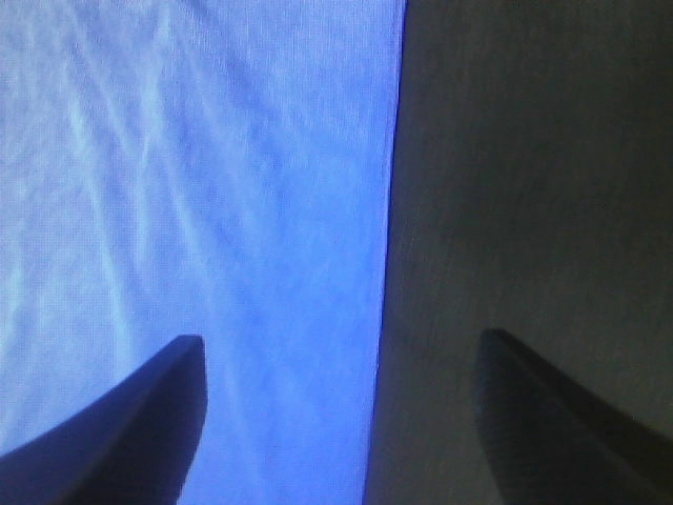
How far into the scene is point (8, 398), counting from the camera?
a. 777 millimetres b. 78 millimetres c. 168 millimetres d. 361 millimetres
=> d.
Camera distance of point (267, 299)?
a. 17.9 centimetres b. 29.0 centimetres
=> b.
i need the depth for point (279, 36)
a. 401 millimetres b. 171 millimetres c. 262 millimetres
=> c.
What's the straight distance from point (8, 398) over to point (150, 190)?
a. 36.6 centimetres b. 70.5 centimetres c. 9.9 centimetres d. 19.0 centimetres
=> d.
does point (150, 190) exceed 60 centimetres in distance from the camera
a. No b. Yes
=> a.
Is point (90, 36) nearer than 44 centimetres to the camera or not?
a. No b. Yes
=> b.
